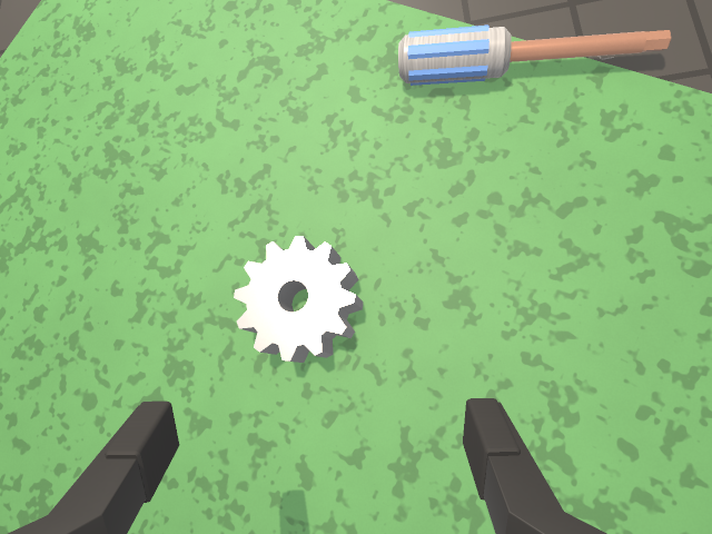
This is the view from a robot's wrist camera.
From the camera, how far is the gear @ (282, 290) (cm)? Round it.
Somewhere near 19cm.
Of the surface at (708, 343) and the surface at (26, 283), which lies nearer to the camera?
Should be the surface at (708, 343).
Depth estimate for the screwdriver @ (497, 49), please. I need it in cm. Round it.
20cm or so.
